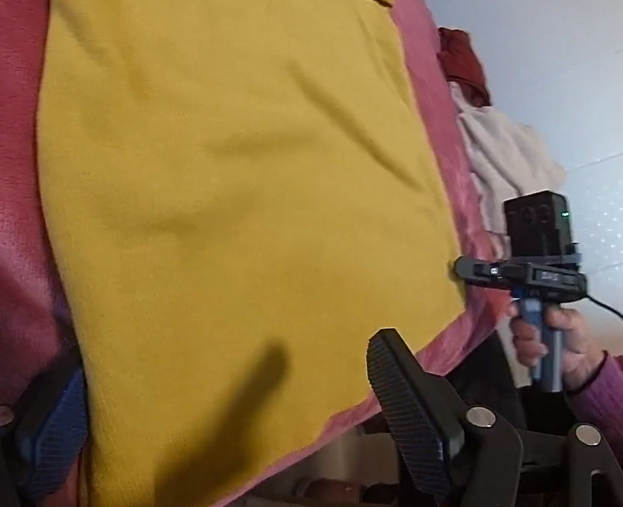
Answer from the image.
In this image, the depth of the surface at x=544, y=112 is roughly 60.1 inches.
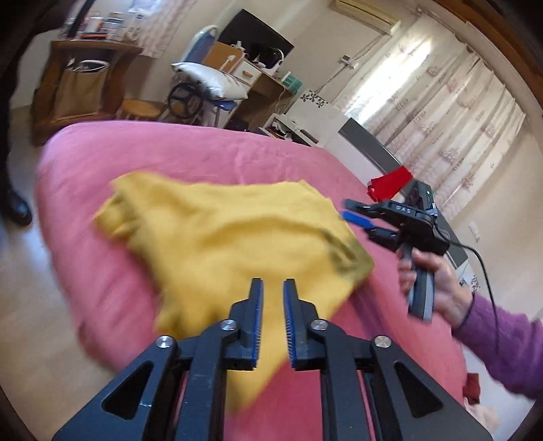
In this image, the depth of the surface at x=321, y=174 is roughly 30.6 inches.
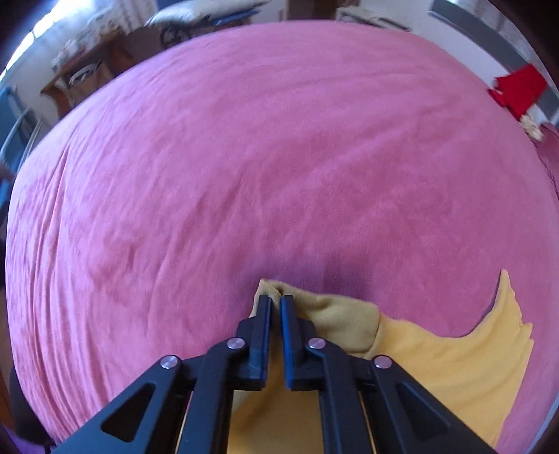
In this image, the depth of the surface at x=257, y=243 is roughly 6.4 inches.
